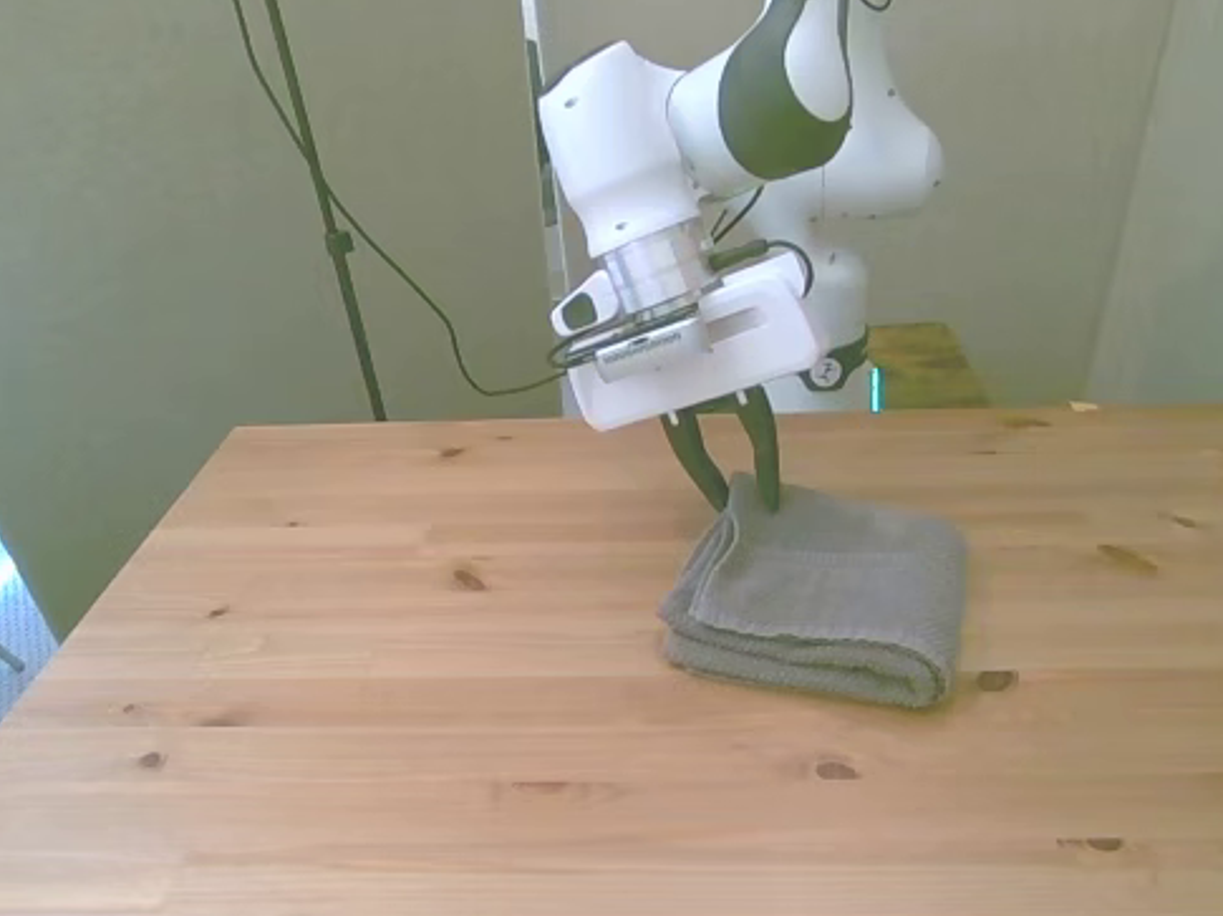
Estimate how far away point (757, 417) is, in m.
0.734
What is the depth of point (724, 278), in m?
0.708
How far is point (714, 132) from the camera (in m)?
0.684
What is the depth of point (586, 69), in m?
0.661
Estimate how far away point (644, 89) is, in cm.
67.6
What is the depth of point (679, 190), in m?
0.695
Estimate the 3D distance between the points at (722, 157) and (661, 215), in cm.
6.2
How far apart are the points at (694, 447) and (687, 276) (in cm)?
13.7
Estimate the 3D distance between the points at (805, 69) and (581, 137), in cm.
15.4
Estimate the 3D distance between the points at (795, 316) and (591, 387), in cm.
17.4
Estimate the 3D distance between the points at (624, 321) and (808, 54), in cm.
22.0
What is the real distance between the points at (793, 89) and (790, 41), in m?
0.033
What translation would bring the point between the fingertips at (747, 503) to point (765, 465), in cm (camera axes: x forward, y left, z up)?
-3.1, -1.1, 2.9
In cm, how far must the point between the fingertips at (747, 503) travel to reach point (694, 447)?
6.1
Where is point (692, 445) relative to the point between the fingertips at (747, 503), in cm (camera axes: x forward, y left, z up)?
-1.4, 4.4, 4.5
